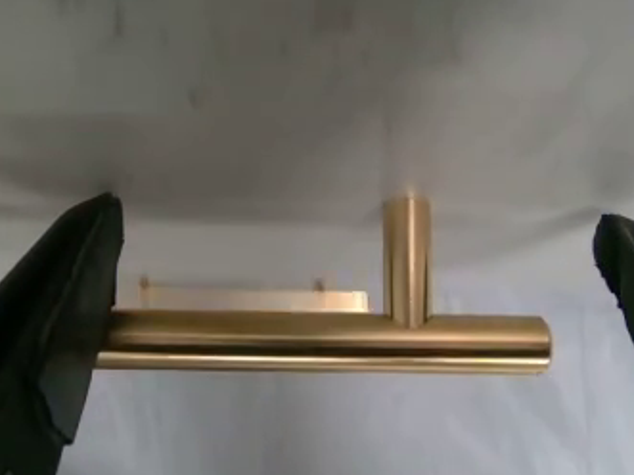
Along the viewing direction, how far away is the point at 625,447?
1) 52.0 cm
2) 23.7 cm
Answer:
1
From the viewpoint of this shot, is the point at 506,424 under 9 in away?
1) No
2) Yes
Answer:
1
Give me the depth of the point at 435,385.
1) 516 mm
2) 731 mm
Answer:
1
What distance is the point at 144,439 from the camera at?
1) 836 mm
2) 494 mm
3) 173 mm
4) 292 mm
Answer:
2
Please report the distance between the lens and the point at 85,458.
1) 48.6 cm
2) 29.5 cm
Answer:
1
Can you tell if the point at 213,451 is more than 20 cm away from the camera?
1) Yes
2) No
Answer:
1
